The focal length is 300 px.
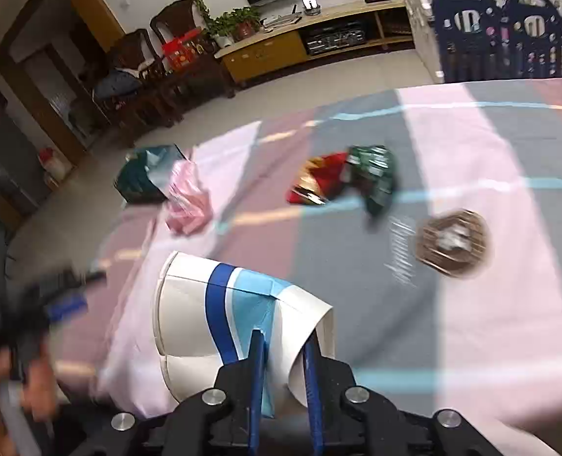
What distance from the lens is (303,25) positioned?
1.822 meters

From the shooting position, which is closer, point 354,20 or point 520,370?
point 520,370

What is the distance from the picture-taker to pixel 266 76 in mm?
2298

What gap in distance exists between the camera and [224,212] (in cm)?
42.9

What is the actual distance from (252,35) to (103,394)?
95.79 inches

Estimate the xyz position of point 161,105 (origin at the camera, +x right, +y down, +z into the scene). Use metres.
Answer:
(-1.061, -1.120, 2.394)

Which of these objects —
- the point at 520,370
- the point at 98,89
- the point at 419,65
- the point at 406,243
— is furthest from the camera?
the point at 98,89

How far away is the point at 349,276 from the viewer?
284 mm

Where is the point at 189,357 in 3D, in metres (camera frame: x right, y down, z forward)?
(-0.047, 0.065, 0.139)

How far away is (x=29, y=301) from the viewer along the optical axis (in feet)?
0.618

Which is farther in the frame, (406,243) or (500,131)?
(500,131)

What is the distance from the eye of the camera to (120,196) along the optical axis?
1.991 metres

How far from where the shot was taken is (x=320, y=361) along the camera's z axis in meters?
0.098

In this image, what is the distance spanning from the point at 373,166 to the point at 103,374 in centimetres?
43.4

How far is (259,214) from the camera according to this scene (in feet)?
1.301

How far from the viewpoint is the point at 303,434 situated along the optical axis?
202 mm

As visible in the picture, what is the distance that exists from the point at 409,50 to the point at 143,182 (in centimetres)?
219.5

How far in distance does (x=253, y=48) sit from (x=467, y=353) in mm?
2340

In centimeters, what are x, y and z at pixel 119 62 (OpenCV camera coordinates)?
(-163.0, -173.2, 241.2)

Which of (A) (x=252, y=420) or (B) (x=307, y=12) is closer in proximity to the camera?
(A) (x=252, y=420)

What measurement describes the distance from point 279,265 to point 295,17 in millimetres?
2287

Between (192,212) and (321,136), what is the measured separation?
23.3cm

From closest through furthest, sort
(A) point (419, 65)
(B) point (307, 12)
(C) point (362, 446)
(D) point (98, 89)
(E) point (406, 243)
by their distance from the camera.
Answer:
(C) point (362, 446) → (E) point (406, 243) → (A) point (419, 65) → (B) point (307, 12) → (D) point (98, 89)
